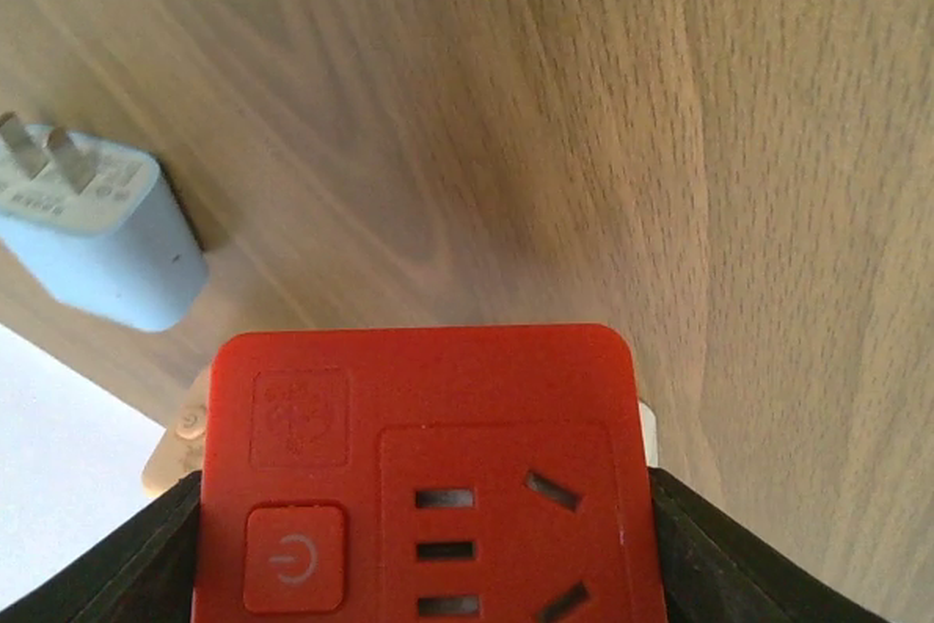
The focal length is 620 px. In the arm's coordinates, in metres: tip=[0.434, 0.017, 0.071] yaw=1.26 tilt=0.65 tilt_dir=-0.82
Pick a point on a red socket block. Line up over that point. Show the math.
Red socket block: at (423, 498)
Going straight down, the gripper lands at: (527, 232)
Error right in the image ≈ 0.000 m
Error up in the image ≈ 0.022 m (measured parallel to the ground, though from here the point appears below the landing spot)
Image right, in the arm's axes = (cos(yaw), sin(yaw)) = (cos(1.26), sin(1.26)) = (0.306, 0.952)
Image up, in the arm's axes = (-sin(yaw), cos(yaw)) = (-0.952, 0.306)
Move = error right * image right + error up * image up = 0.000 * (0.306, 0.952) + 0.022 * (-0.952, 0.306) = (-0.021, 0.007) m
New position = tip + move = (0.434, 0.017) + (-0.021, 0.007) = (0.413, 0.024) m
Length of the move = sqrt((-0.021)^2 + 0.007^2) = 0.022 m
Lined up before the move (within 0.02 m)? 0.022 >= 0.02, so no
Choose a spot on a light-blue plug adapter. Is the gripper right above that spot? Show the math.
Light-blue plug adapter: at (94, 223)
Going straight down, the gripper lands at: (527, 232)
Error right in the image ≈ -0.089 m
Error up in the image ≈ -0.004 m
Image right, in the arm's axes = (cos(yaw), sin(yaw)) = (cos(1.26), sin(1.26)) = (0.306, 0.952)
Image up, in the arm's axes = (-sin(yaw), cos(yaw)) = (-0.952, 0.306)
Move = error right * image right + error up * image up = -0.089 * (0.306, 0.952) + (-0.004) * (-0.952, 0.306) = (-0.023, -0.086) m
New position = tip + move = (0.434, 0.017) + (-0.023, -0.086) = (0.411, -0.069) m
Length of the move = sqrt((-0.023)^2 + (-0.086)^2) = 0.089 m
Lined up (within 0.02 m)? 0.089 >= 0.02, so no
